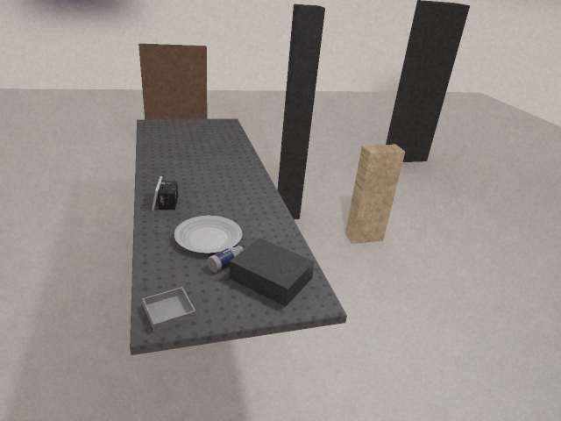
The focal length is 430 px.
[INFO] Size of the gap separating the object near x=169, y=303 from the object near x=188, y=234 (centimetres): 16
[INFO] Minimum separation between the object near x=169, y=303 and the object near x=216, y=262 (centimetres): 12
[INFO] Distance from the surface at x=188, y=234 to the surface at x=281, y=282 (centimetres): 40
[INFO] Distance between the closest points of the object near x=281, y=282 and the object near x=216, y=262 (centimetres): 2
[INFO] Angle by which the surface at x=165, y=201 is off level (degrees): 90
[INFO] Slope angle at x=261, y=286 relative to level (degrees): 90
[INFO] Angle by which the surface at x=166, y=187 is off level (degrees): 0
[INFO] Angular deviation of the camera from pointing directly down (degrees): 60
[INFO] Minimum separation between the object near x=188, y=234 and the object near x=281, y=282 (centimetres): 6
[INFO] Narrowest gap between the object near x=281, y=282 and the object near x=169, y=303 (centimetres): 14
